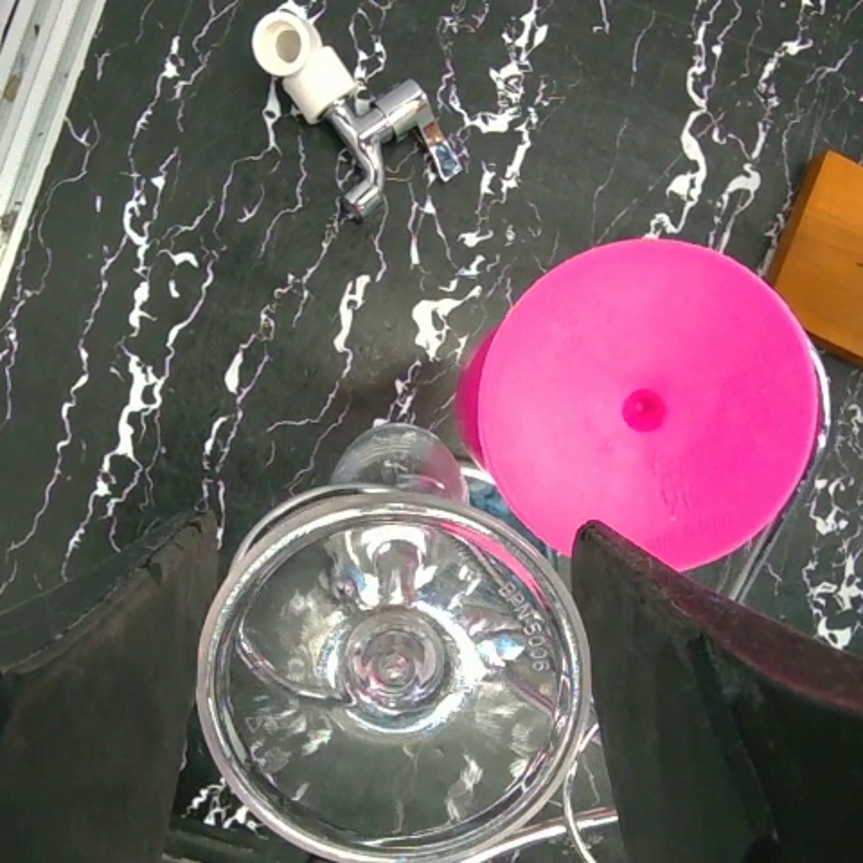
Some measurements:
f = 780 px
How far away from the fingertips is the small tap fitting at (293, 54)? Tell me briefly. The small tap fitting at (293, 54) is 0.397 m away.
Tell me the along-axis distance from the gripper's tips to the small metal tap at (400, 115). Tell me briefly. Close to 0.379 m.
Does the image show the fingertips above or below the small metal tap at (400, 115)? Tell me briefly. The fingertips appear below the small metal tap at (400, 115) in the image.
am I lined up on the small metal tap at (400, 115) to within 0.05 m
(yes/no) no
